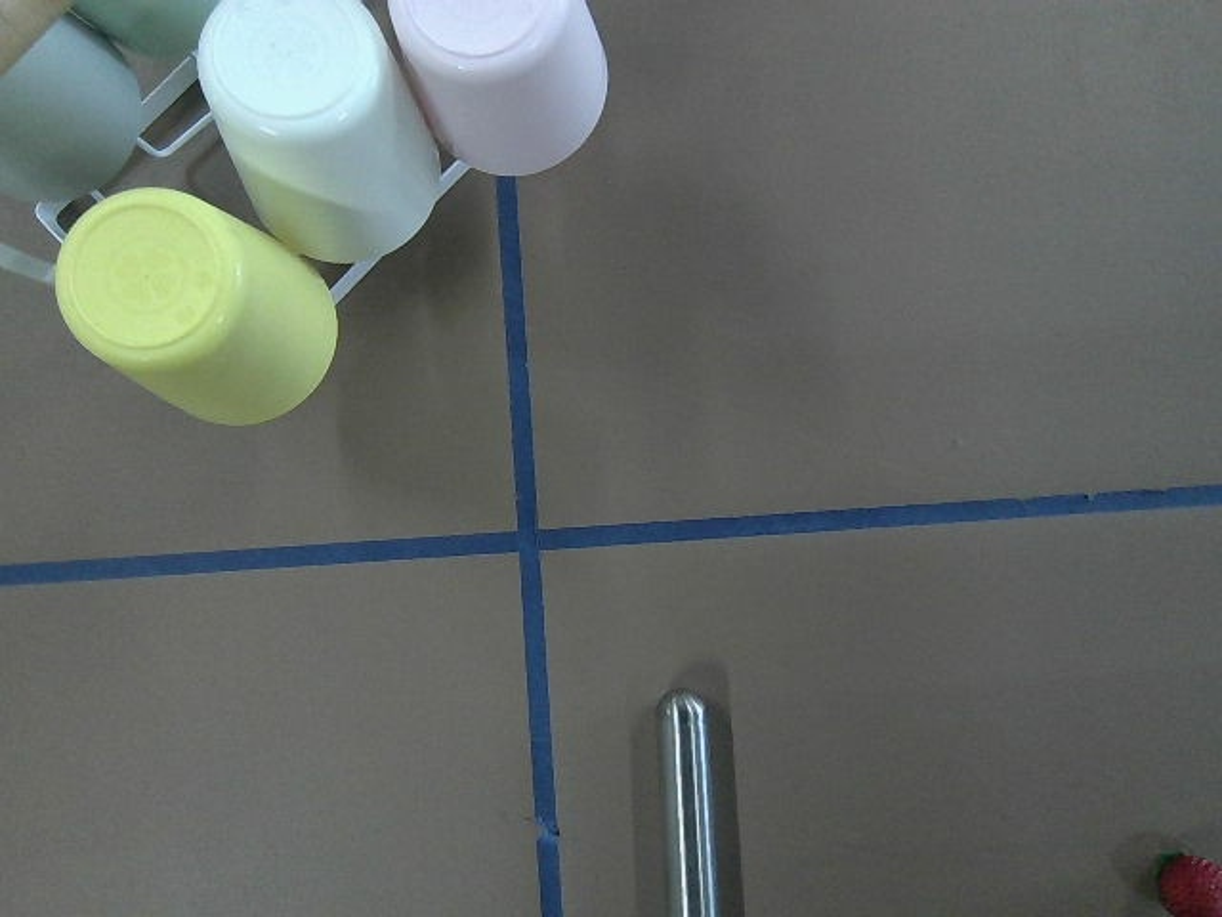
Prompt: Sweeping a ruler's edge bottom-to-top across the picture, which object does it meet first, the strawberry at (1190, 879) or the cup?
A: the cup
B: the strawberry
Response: B

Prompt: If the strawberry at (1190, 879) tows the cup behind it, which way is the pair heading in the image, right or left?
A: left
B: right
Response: B

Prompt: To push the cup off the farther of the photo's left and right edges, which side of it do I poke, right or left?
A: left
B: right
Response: A

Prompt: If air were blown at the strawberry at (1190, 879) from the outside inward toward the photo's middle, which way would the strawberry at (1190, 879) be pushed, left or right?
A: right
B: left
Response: B

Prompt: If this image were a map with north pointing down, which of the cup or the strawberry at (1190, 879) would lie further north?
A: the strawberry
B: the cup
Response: A

